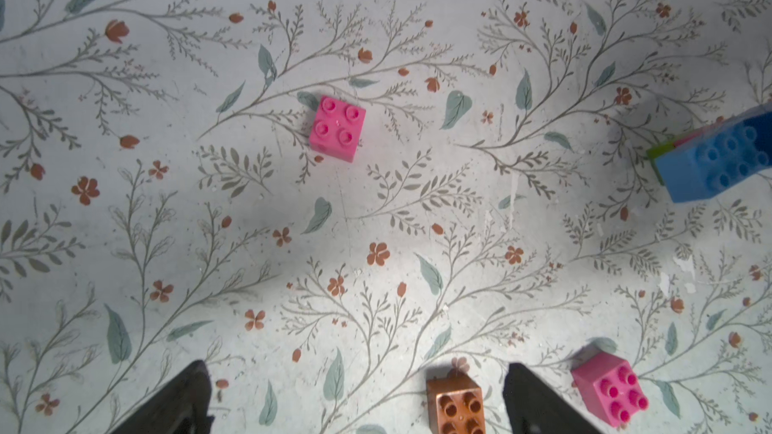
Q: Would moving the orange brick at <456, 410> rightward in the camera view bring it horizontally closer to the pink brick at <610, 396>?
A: yes
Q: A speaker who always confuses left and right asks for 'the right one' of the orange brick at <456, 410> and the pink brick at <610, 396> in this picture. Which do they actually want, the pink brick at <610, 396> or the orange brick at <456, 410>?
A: the orange brick
